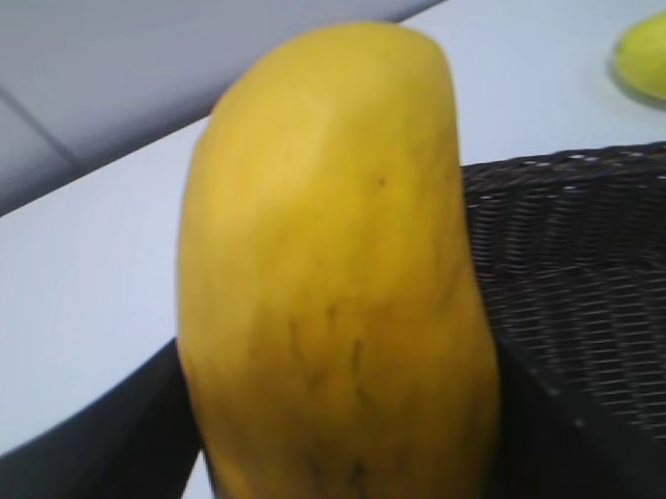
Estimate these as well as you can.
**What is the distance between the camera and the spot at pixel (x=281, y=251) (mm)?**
Around 75 mm

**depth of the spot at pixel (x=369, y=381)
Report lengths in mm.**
Around 76 mm

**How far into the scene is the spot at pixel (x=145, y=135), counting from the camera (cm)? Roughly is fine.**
Around 52 cm

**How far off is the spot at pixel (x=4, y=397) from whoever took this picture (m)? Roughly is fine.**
Around 0.35 m

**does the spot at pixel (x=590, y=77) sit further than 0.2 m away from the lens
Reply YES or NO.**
YES

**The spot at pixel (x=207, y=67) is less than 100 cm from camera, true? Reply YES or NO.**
YES

